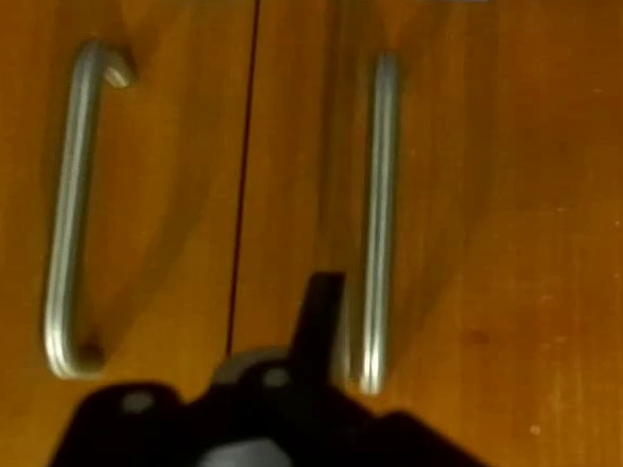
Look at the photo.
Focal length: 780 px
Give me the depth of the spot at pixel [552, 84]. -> About 257 mm.
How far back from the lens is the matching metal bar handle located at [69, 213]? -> About 231 mm.
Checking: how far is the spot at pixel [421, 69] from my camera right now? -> About 262 mm.
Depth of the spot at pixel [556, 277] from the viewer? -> About 245 mm.
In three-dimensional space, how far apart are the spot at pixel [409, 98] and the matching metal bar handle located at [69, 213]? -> About 112 mm.
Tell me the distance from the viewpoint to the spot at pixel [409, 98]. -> About 260 mm.
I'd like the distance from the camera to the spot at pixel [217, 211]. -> About 261 mm.
